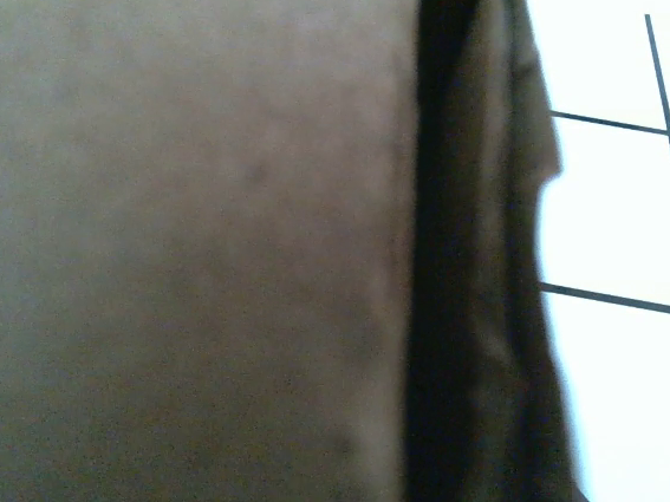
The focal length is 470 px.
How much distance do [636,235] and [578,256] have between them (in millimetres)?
31

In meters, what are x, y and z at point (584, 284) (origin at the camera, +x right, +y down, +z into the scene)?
(0.104, 0.014, 0.189)

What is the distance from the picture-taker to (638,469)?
0.513 ft

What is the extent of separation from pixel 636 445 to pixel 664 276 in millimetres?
74

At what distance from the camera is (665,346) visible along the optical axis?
0.18 meters

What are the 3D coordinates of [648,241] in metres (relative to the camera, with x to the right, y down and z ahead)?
(0.138, -0.004, 0.200)

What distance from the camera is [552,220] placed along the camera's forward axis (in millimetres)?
204

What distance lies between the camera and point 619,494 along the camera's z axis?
153 millimetres

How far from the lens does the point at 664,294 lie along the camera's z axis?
0.19 metres

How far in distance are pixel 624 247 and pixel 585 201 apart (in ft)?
0.09

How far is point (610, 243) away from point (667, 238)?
28 millimetres

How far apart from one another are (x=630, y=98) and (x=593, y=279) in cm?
11.6

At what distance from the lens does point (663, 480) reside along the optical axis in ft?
0.51

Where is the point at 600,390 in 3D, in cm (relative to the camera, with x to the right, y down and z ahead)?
(9.9, 5.2, 16.9)

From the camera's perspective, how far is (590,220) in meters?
0.20

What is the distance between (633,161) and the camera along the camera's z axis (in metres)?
0.22

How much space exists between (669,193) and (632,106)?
5.5 centimetres

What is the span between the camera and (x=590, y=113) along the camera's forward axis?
23.4 cm
